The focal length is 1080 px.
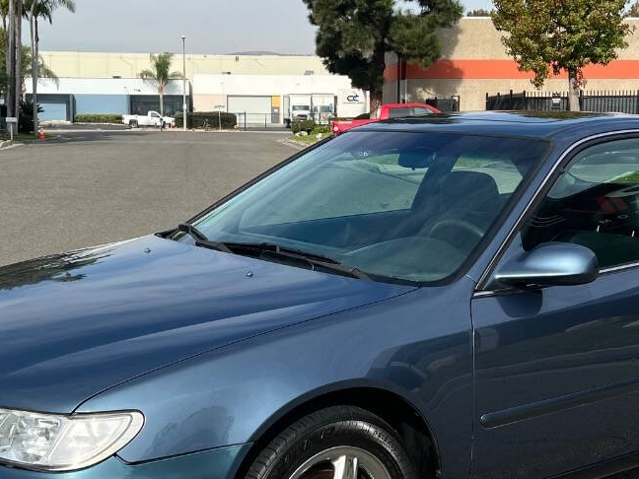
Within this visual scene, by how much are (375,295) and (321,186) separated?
49.1 inches

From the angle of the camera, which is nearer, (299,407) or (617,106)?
(299,407)

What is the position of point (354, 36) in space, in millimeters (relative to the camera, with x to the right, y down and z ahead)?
(1470, -8521, 45364)

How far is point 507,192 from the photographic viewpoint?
3.74 m

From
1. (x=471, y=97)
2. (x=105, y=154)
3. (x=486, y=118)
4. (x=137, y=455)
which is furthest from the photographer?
(x=471, y=97)

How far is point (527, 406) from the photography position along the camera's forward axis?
347 cm

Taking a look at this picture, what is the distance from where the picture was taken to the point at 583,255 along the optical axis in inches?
134

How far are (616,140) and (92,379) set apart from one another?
228cm

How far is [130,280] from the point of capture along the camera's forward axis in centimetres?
364

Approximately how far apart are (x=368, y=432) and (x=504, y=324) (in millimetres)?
609

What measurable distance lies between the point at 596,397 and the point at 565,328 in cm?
30

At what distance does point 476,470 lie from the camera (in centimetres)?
339

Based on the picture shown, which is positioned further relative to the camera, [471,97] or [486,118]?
[471,97]

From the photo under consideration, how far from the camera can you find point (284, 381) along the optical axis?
2900 mm

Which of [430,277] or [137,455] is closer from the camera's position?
[137,455]

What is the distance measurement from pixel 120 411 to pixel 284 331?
526 millimetres

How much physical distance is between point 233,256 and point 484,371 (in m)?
1.03

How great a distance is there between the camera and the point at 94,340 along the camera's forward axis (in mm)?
2999

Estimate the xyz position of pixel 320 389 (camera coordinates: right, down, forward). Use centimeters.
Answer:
(0, 41, 295)

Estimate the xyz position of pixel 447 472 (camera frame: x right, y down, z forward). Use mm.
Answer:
(389, 710, 3307)

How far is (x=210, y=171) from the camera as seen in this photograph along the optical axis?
24.7 meters

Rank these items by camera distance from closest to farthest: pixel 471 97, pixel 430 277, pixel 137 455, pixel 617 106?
pixel 137 455 < pixel 430 277 < pixel 617 106 < pixel 471 97

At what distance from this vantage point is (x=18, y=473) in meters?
2.66
